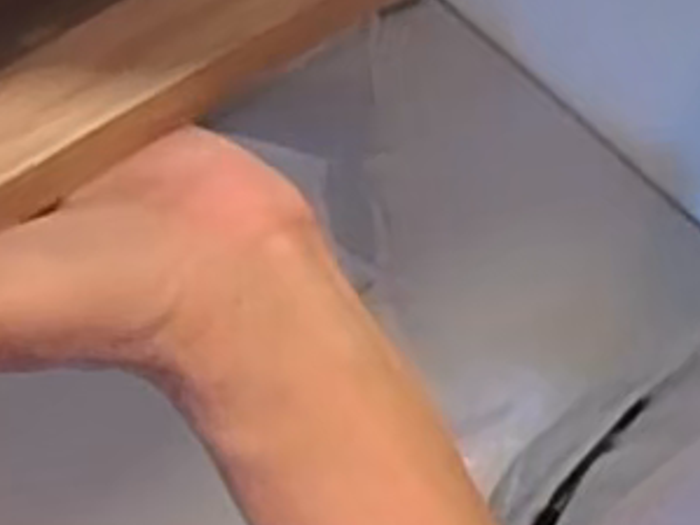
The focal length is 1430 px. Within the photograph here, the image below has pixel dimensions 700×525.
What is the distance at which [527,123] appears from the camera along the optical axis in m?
1.06

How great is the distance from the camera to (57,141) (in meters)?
0.33

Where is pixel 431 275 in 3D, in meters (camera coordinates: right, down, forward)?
(0.057, 0.009, 1.018)

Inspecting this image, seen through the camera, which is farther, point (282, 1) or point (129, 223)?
point (282, 1)

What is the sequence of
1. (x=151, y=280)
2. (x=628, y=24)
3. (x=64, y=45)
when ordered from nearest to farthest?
(x=151, y=280) → (x=64, y=45) → (x=628, y=24)

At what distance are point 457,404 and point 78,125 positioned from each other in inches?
25.12

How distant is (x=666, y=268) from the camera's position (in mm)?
1039

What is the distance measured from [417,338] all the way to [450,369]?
33 mm

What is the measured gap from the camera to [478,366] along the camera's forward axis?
993 millimetres

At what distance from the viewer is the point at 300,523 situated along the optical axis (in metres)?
0.31

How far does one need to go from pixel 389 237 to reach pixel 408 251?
0.054 ft

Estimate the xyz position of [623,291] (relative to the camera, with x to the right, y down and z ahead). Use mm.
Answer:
(193, 21, 1032)

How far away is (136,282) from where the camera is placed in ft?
1.03

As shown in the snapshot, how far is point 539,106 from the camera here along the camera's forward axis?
1.06 metres

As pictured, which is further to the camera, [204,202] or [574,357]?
[574,357]

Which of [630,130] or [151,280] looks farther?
[630,130]

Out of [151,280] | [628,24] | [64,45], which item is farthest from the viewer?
[628,24]

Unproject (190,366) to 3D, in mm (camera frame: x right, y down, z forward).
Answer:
(-35, 23, 313)

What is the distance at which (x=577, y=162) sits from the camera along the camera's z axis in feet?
3.46

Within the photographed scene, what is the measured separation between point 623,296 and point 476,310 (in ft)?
0.35

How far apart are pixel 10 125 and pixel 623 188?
2.528 feet

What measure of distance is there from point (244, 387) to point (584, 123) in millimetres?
781

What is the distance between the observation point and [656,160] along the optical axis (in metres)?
1.05
